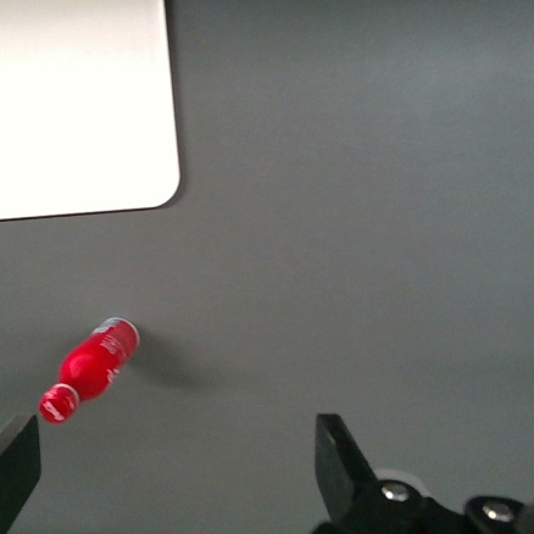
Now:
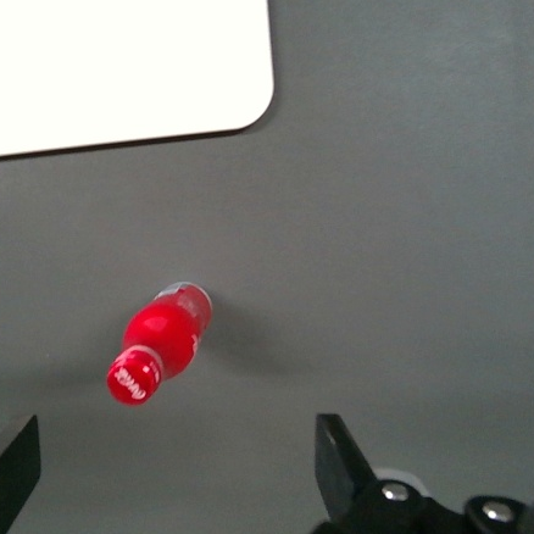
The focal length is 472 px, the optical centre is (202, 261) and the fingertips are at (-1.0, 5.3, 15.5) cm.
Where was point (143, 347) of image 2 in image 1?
[65, 385]
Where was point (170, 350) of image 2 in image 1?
[86, 384]
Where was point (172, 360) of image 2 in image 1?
[88, 390]
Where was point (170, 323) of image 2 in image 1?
[89, 363]
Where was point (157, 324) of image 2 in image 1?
[79, 365]
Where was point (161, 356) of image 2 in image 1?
[77, 390]
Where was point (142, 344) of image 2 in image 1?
[64, 382]
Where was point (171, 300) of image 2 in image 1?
[98, 340]
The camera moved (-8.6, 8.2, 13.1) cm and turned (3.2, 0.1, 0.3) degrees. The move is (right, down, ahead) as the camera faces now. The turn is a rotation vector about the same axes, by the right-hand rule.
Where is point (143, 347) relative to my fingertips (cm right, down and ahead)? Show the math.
In image 1: (65, 385)
Lens distortion: small
Without the rotation = (65, 385) rotated by (-3.2, -0.1, -0.3) degrees = (63, 414)
Parallax in x = 63 - 143 = -80 px
Pixels from centre = 63 - 202 = -139 px
Depth = (focal length * move right - pixels from centre * move ahead) / parallax = (472 * (-8.6) - (-139) * 13.1) / (-80) = (-4059.2 - (-1820.9)) / (-80) = -2238.3 / (-80) = 28.0 cm
Right of the camera = (x - centre x) * depth / focal length = (143 - 202) * 28.0 / 472 = -3.5 cm
Down from the camera = (y - centre y) * depth / focal length = (347 - 261) * 28.0 / 472 = 5.1 cm
From the fingertips = (right, down, depth) - fingertips = (-3.5, 5.1, 28.0) - (-1.0, 5.3, 15.5) = (-2.5, -0.2, 12.5) cm
Between the fingers? no
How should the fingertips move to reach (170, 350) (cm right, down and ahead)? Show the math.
In image 1: (86, 384)
Lens distortion: small
Without the rotation = (86, 384) rotated by (-3.2, -0.1, -0.3) degrees = (84, 413)
Parallax in x = 84 - 170 = -86 px
Pixels from centre = 84 - 202 = -118 px
Depth = (focal length * move right - pixels from centre * move ahead) / parallax = (472 * (-8.6) - (-118) * 13.1) / (-86) = (-4059.2 - (-1545.8)) / (-86) = -2513.4 / (-86) = 29.2 cm
Right of the camera = (x - centre x) * depth / focal length = (170 - 202) * 29.2 / 472 = -2.0 cm
Down from the camera = (y - centre y) * depth / focal length = (350 - 261) * 29.2 / 472 = 5.5 cm
From the fingertips = (right, down, depth) - fingertips = (-2.0, 5.5, 29.2) - (-1.0, 5.3, 15.5) = (-1.0, 0.2, 13.7) cm
Between the fingers? no
